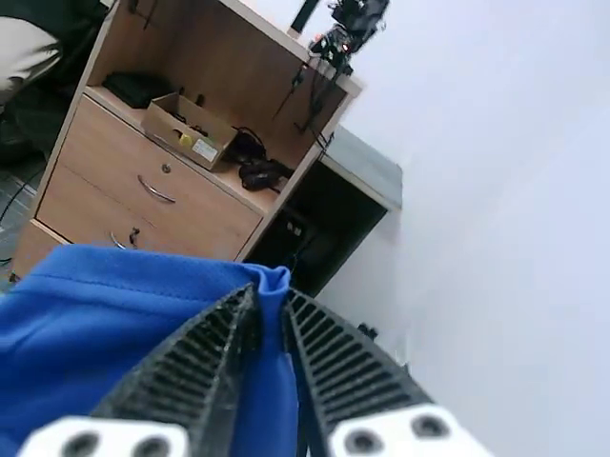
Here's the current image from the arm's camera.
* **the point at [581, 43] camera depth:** 56.4 inches
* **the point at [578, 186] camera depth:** 44.5 inches
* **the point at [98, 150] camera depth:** 35.3 inches
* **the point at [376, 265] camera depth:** 55.2 inches
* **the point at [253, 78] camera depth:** 38.7 inches
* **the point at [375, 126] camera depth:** 66.0 inches
